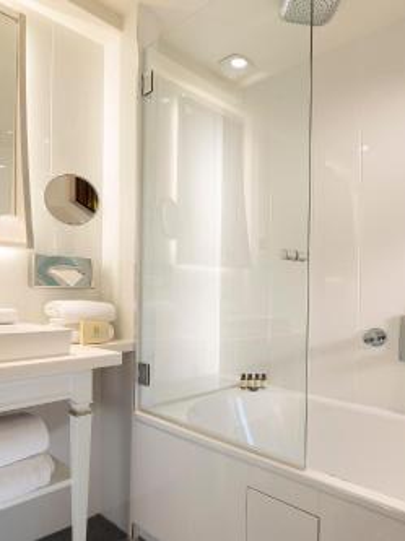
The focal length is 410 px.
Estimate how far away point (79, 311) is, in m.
1.65
